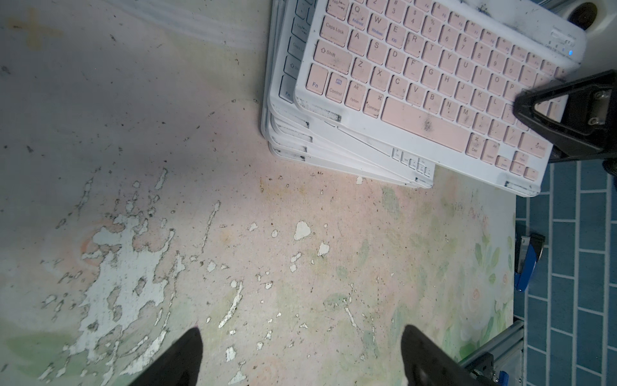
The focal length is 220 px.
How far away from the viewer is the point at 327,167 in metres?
0.24

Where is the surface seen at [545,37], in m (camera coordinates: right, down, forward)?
(0.214, -0.136, 0.191)

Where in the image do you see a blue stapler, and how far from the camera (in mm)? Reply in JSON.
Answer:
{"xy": [527, 264], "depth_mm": 543}

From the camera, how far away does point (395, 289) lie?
0.30 metres

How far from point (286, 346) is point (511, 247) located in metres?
0.61

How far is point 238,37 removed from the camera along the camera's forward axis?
18.9 centimetres

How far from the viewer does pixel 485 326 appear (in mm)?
458

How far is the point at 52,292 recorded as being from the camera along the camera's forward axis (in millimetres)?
137

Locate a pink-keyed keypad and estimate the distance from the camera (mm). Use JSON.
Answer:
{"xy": [417, 83], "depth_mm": 178}

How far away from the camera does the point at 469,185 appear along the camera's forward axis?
0.41m

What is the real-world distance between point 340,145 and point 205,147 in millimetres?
124

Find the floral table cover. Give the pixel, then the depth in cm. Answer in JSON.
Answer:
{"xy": [233, 217], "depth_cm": 19.2}

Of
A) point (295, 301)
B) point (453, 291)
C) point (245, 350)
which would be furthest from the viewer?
point (453, 291)

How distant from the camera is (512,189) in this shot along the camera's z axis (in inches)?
8.14

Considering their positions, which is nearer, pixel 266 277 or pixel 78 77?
pixel 78 77

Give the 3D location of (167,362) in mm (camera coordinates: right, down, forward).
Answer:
(-45, 50, 71)

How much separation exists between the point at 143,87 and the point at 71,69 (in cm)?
3.7

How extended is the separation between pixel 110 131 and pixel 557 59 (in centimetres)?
37.2

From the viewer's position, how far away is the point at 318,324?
0.24 m

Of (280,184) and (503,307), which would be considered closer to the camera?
(280,184)
